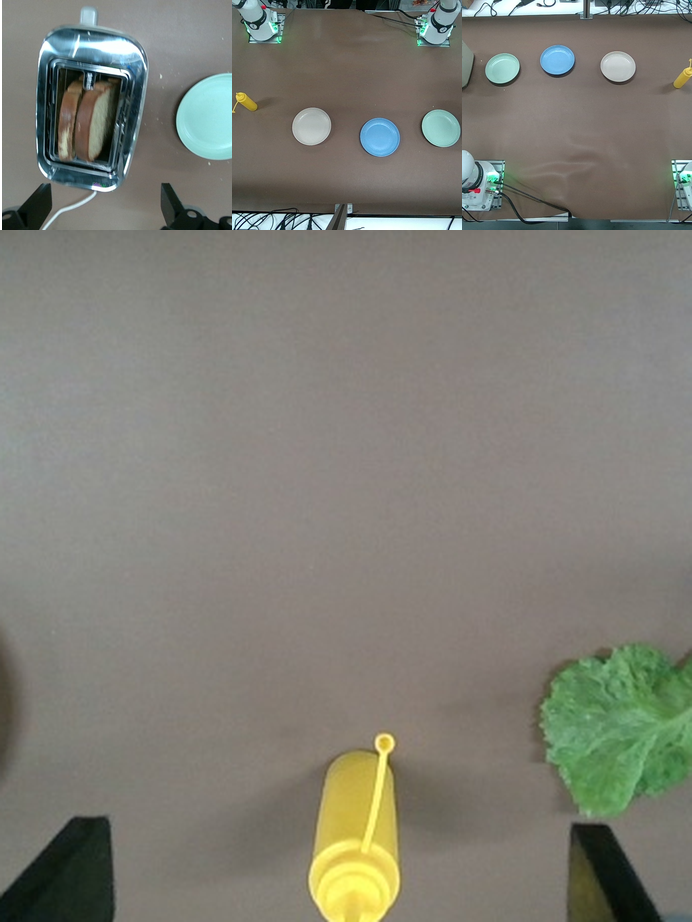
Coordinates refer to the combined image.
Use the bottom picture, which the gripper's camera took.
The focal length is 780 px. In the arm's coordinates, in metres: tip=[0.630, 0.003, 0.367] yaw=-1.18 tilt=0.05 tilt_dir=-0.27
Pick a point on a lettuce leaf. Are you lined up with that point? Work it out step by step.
Lettuce leaf: pixel (646, 721)
Spot straight below the gripper: (361, 601)
Gap right in the picture ≈ 0.192 m
Gap up in the picture ≈ -0.082 m
Picture right, in the arm's axes = (cos(yaw), sin(yaw)) = (cos(-1.18), sin(-1.18)) = (0.381, -0.925)
Picture up, in the arm's axes = (-sin(yaw), cos(yaw)) = (0.925, 0.381)
Move = gap right * picture right + gap up * picture up = 0.192 * (0.381, -0.925) + (-0.082) * (0.925, 0.381) = (-0.003, -0.209) m
Goal = tip + move = (0.630, 0.003) + (-0.003, -0.209) = (0.627, -0.206) m
Length of the move = sqrt((-0.003)^2 + (-0.209)^2) = 0.209 m
Lined up (within 0.02 m)? 0.209 >= 0.02, so no
